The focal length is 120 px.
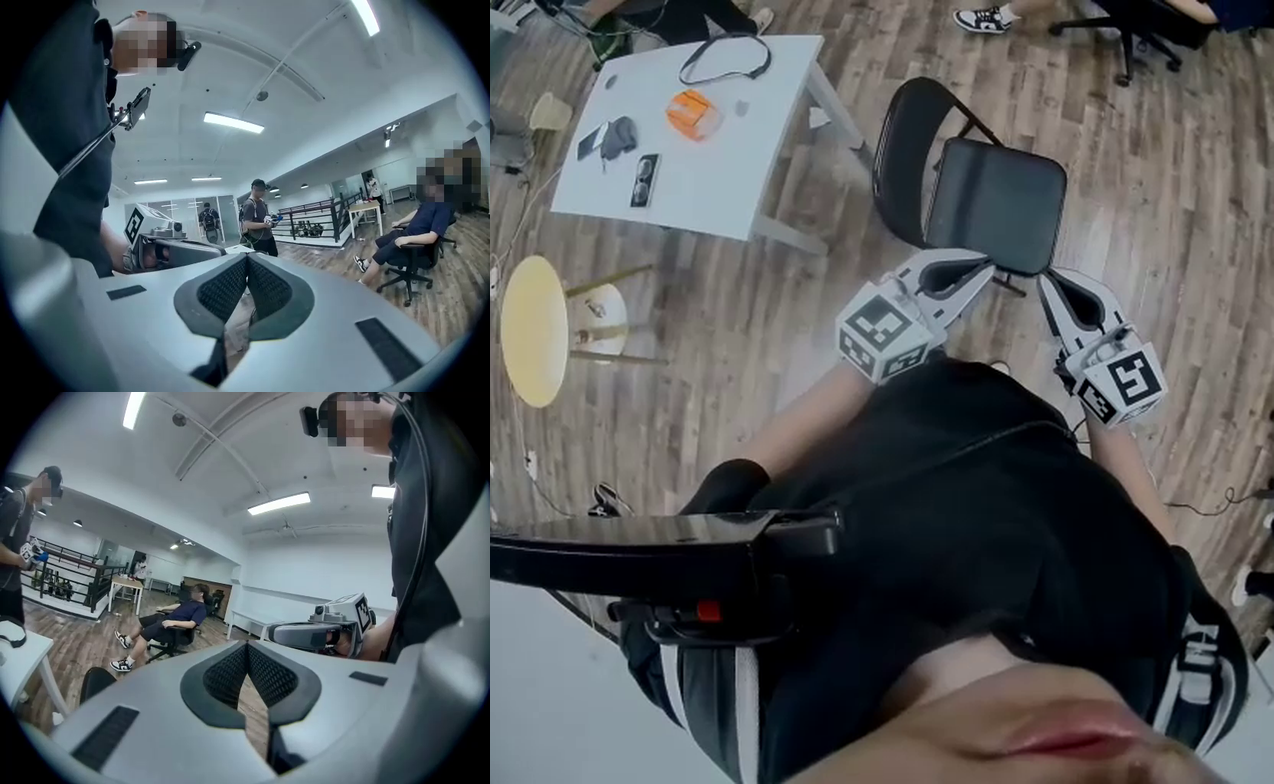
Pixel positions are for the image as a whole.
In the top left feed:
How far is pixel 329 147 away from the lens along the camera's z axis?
209.9cm

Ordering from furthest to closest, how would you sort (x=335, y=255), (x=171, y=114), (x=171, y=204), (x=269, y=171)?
(x=171, y=204) > (x=269, y=171) > (x=171, y=114) > (x=335, y=255)

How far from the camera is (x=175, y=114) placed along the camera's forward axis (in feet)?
7.055

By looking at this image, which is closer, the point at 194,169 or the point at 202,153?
the point at 202,153

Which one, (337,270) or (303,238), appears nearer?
(337,270)

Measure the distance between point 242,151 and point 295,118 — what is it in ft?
7.236

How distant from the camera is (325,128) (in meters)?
2.093

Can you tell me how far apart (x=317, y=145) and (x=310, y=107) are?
3.353 ft

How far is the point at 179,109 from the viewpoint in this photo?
2.044 metres

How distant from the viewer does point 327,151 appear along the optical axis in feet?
7.085

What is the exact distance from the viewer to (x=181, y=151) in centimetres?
353.9

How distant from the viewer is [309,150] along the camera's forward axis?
2.559 meters

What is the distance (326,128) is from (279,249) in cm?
329.1

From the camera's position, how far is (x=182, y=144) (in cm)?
325.2

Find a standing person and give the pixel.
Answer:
(259, 218)

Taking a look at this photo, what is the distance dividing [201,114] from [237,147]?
176.3 centimetres

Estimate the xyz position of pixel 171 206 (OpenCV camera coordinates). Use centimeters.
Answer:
(-336.4, 44.9, 456.4)

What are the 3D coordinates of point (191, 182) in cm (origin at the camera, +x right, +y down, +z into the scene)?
(-259.9, -62.3, 500.7)
